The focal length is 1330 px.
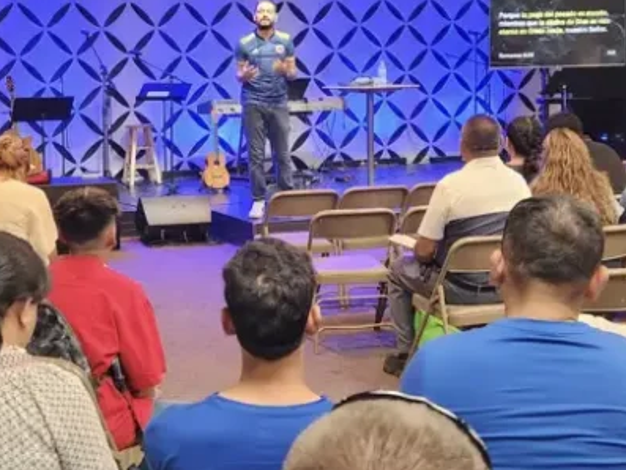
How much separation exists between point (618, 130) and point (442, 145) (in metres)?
1.90

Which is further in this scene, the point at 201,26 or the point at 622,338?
the point at 201,26

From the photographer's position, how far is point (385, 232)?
22.8 ft

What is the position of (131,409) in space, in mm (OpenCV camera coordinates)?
(-546, 524, 3971)

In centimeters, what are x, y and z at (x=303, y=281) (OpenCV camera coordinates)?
(-2, 10, 274)

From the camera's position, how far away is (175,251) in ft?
33.4

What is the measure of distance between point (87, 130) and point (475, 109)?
445 centimetres

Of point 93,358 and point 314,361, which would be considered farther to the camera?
point 314,361

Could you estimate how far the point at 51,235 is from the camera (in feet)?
19.0

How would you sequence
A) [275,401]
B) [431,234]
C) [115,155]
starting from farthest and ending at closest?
[115,155], [431,234], [275,401]

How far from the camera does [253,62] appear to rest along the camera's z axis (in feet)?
37.2

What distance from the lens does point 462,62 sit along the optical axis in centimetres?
1480

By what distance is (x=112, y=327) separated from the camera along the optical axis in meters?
3.89

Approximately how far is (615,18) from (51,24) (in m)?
5.84

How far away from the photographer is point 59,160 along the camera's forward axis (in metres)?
13.2

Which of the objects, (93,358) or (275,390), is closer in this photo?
(275,390)

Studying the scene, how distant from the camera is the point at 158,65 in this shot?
1342 cm

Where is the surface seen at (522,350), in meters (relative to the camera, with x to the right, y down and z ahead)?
(0.41, 0.23, 2.64)

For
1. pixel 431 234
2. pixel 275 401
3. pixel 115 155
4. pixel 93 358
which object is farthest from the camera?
pixel 115 155

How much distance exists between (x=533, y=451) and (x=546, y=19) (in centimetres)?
1200

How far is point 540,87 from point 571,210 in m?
12.5

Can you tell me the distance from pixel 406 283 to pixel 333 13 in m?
8.22

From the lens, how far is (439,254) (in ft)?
20.2
